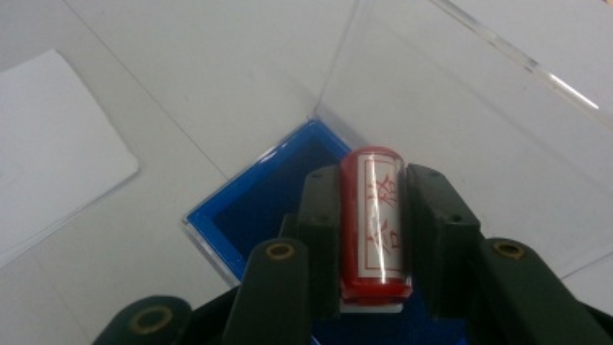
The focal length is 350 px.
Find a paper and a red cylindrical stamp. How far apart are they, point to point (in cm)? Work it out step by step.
Paper: pixel (66, 160), depth: about 18.6 cm
Red cylindrical stamp: pixel (376, 282), depth: about 8.7 cm
Difference across the image: about 15.9 cm
Depth difference = 18.6 - 8.7 = 9.9 cm
Straight-line distance = sqrt(difference across the image^2 + depth difference^2) = sqrt(15.9^2 + 9.9^2) = 18.7 cm
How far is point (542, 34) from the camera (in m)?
0.249
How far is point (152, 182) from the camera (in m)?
0.185
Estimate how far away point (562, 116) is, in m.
0.220
